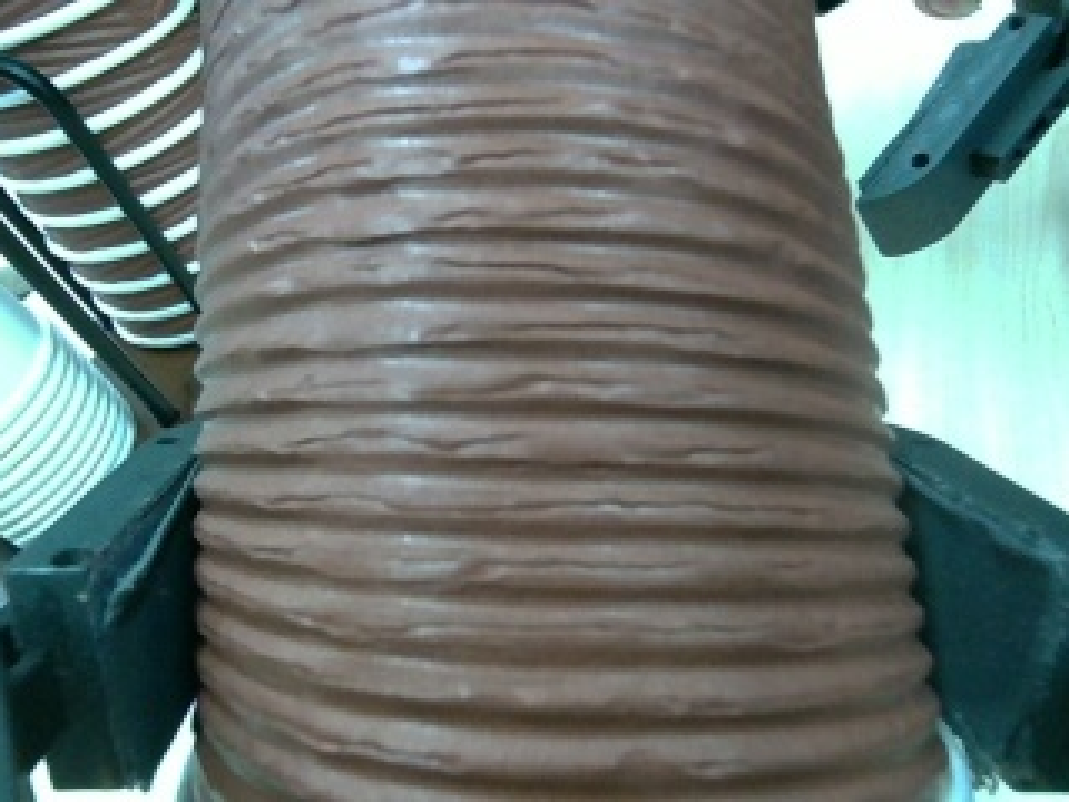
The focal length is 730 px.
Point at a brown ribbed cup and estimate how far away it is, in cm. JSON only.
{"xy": [556, 569], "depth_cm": 5.0}
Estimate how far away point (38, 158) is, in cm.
22.0
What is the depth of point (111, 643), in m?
0.061
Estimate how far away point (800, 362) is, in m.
0.059
